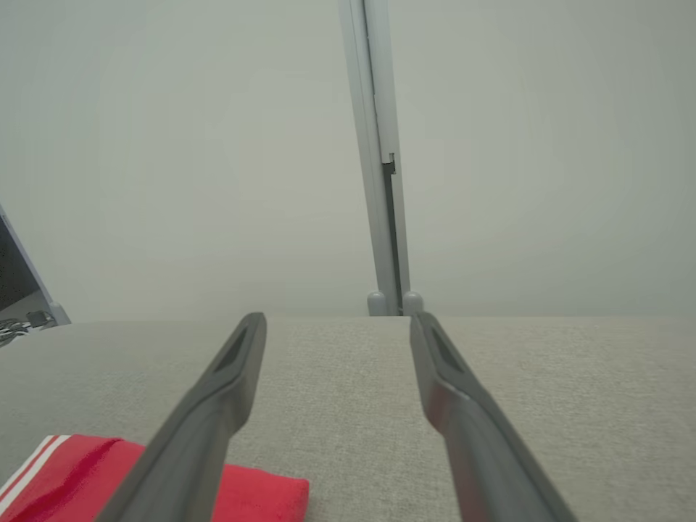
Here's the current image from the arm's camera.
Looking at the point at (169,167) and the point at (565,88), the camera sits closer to the point at (565,88).
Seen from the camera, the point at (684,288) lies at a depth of 59.7 cm.
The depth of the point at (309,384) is 29.6 cm.
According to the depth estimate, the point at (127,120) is 73.0 cm from the camera.
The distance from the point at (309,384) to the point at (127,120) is 72.2 cm.
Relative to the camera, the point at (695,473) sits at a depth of 18.5 cm.
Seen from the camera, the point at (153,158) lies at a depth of 75.2 cm.
